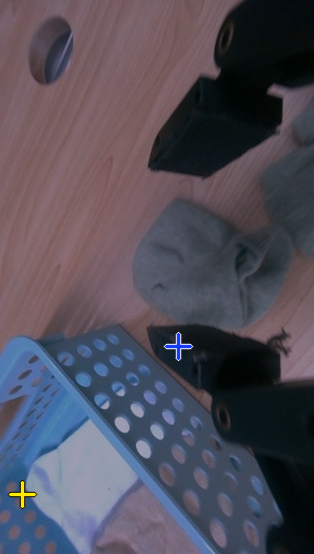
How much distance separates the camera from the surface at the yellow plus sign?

Close to 25.9 centimetres.

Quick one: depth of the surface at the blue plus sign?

7.9 centimetres from the camera.

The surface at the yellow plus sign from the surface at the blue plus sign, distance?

About 28.6 centimetres.

